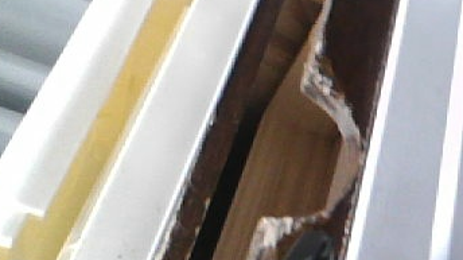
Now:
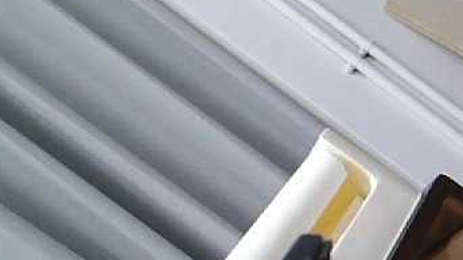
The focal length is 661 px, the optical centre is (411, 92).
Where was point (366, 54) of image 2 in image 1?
out of view
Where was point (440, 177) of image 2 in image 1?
out of view
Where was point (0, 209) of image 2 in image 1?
out of view
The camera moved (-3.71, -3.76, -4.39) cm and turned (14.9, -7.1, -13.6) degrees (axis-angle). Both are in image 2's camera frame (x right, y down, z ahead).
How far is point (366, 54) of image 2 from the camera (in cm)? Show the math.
Match in image 1: out of view, so can't triangulate
Estimated depth ≈ 112.3 cm
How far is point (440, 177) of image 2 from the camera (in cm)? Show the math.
Match in image 1: out of view, so can't triangulate
Estimated depth ≈ 41.1 cm
